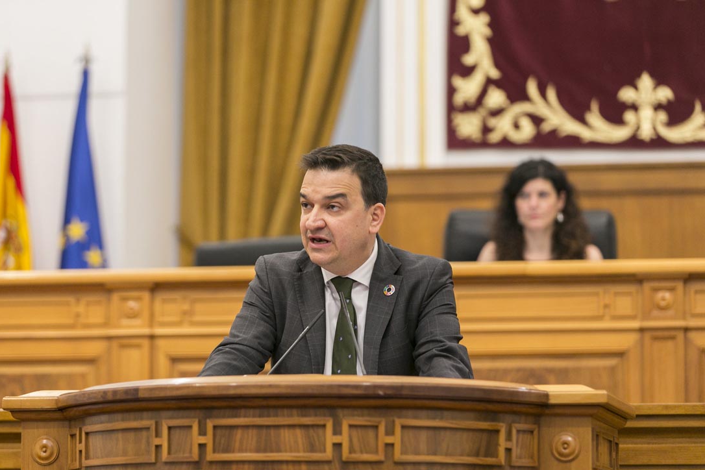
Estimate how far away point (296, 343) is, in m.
4.684
